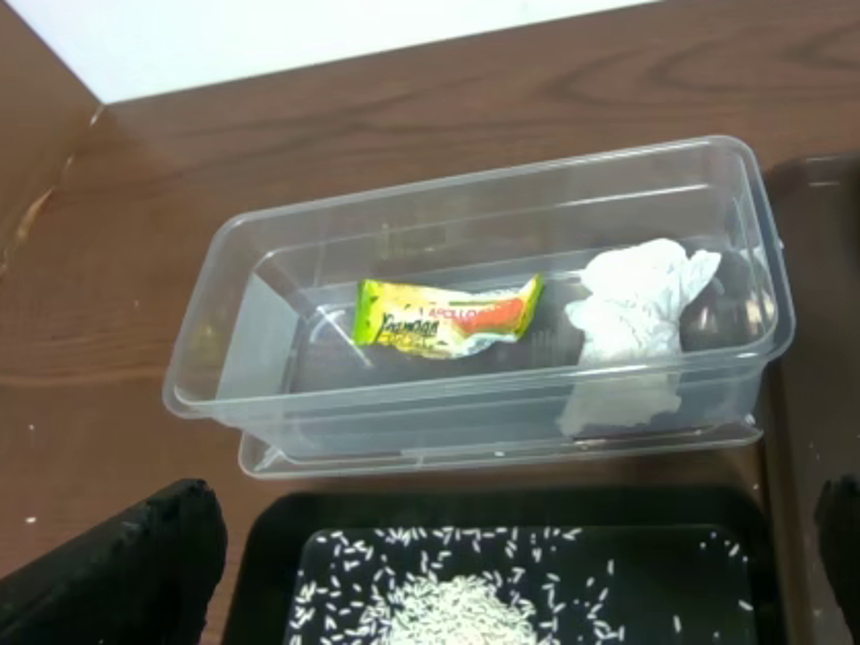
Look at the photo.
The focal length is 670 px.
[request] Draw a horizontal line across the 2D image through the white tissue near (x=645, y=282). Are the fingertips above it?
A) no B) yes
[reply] A
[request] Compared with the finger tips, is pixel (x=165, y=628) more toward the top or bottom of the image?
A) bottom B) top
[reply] A
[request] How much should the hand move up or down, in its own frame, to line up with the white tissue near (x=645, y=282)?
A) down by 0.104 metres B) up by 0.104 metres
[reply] A
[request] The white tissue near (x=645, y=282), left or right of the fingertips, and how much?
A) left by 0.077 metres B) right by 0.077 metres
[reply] B
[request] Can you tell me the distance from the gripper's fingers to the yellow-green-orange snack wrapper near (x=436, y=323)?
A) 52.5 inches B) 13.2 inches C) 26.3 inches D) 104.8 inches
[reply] B
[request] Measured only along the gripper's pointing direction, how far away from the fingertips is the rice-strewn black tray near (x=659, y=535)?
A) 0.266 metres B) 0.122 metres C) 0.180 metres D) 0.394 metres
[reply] C
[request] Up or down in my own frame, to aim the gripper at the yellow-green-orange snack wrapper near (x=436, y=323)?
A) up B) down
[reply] B
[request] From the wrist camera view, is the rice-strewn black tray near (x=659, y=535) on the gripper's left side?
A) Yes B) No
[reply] B
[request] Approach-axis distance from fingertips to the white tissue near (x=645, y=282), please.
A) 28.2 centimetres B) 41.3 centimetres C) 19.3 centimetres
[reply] A
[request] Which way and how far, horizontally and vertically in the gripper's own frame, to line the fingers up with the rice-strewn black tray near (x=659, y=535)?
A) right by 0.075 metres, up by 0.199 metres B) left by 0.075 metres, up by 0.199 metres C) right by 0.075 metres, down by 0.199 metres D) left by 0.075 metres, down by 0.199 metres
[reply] C
